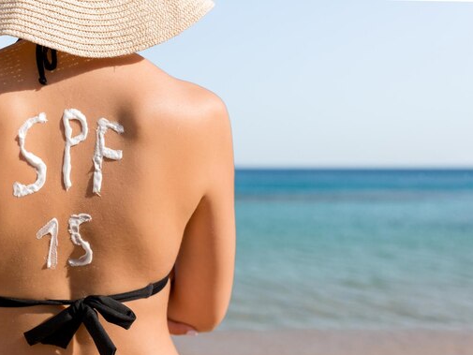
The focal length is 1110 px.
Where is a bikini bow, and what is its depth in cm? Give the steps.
Pixel: (90, 320)
Opposite edges: (24, 334), (135, 317)
Size in pixels = sqrt((135 - 24)^2 + (334 - 317)^2) = 112 px
Real size: about 14.5 cm
Depth = focal length * real size / size in pixels = 1110 * 14.5 / 112 = 143.7 cm
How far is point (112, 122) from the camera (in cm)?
140.4
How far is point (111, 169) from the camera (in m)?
1.41
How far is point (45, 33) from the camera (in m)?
1.38
